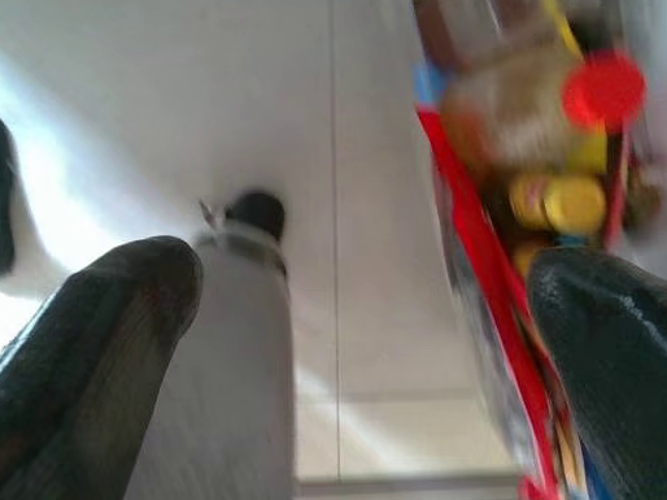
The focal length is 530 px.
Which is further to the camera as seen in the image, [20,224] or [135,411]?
[20,224]

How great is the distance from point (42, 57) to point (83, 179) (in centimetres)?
14.7

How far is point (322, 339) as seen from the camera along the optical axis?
68.3cm

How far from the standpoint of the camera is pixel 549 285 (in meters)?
0.10

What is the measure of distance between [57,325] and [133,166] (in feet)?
1.96

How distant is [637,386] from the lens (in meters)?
0.07

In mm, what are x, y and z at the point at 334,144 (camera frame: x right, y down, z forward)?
(0, -126, 626)

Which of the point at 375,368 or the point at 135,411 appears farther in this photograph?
the point at 375,368

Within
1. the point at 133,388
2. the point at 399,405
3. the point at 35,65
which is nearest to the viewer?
the point at 133,388

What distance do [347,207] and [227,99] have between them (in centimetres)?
19.2

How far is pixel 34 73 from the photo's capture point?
58.6cm

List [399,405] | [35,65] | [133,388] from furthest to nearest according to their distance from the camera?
[399,405] → [35,65] → [133,388]

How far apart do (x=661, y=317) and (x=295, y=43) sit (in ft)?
1.94

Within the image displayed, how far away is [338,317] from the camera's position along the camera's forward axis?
67.8 cm

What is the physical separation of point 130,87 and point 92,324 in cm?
60.6

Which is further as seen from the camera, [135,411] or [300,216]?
[300,216]

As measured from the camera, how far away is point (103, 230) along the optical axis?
62.4 centimetres

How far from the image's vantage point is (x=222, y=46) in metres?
0.59

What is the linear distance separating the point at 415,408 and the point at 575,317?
66.1 cm

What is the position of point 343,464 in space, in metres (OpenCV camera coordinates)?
(0.012, 0.288, 0.720)

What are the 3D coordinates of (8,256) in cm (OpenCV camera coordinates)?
(-39.2, 0.8, 61.2)

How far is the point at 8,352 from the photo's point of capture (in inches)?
2.36

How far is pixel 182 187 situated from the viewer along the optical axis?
0.62 m
